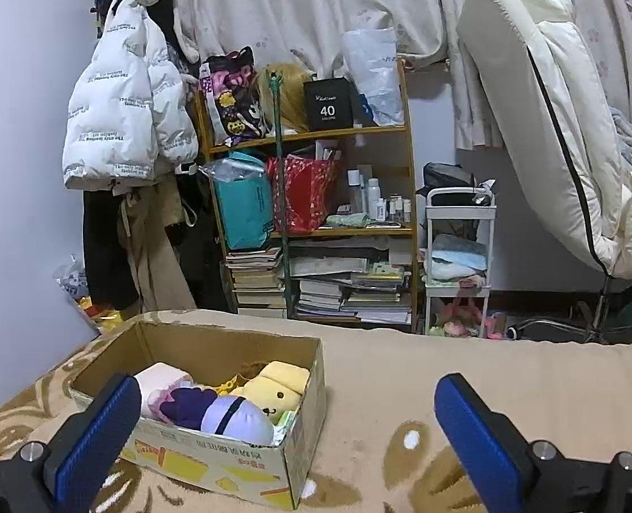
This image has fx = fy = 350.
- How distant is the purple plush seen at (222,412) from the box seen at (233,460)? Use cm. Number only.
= 4.5
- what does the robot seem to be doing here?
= probably picking or packing soft toys
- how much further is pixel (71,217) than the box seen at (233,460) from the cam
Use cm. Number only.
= 92.1
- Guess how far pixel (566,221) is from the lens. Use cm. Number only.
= 63.6
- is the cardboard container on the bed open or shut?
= it's open at the top.
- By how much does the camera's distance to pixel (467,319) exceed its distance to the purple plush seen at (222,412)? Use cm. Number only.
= 88.5
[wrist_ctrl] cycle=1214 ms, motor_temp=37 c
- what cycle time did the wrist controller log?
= it logged a cycle time of 1214 ms.
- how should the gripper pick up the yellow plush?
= squeeze it gently around the body and lift it straight up, since it's soft and has other toys packed around it.
